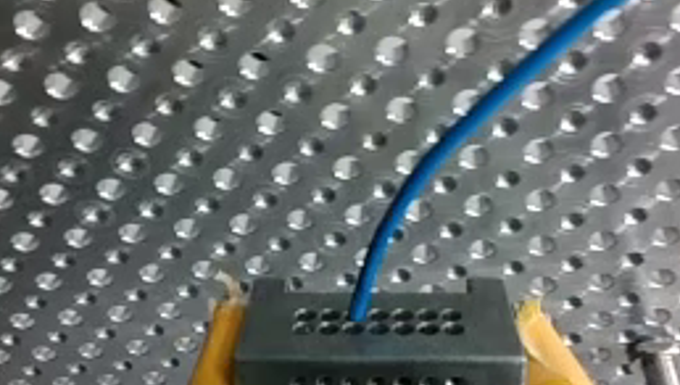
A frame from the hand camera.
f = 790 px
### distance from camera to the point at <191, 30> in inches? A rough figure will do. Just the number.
9

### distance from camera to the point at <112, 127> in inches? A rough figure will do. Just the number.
10

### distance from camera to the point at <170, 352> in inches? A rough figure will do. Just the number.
13

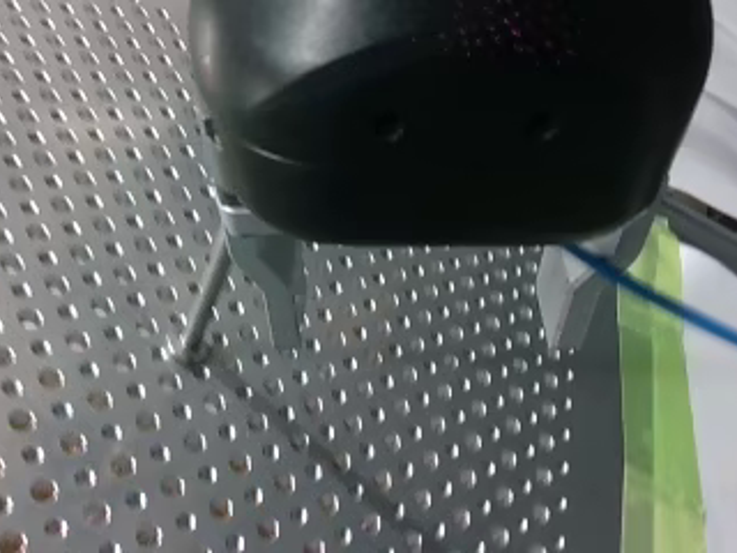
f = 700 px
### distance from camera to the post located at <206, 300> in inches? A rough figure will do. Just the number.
11

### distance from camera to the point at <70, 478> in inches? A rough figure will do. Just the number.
10

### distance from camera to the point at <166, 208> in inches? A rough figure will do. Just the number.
14

